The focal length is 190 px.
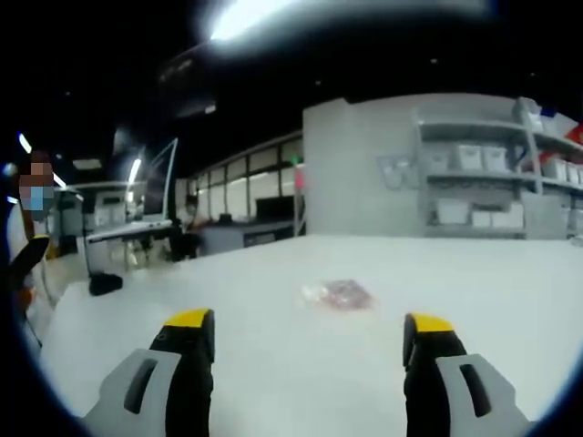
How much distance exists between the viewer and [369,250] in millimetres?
652

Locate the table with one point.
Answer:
(474,291)

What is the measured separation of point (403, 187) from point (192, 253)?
3.051m

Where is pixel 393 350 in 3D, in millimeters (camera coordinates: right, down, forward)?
(92, 129, 151)

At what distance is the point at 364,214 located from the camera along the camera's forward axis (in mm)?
2512

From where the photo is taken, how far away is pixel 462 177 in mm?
1756

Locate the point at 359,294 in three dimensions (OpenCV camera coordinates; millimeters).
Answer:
(89, 112, 290)

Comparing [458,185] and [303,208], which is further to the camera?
[303,208]

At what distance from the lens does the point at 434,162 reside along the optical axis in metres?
1.658

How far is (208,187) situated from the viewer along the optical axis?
487.5 cm

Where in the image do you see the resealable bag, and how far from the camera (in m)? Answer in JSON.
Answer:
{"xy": [337, 294], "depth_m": 0.305}

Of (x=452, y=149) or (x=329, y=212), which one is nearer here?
(x=452, y=149)

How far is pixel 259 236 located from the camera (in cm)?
225.2

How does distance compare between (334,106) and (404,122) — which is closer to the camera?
(404,122)

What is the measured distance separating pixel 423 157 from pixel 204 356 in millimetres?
2101

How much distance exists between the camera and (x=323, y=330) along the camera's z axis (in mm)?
207

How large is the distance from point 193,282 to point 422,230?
96.25 inches

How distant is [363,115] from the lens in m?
2.380

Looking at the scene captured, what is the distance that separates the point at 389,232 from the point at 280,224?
4.786ft
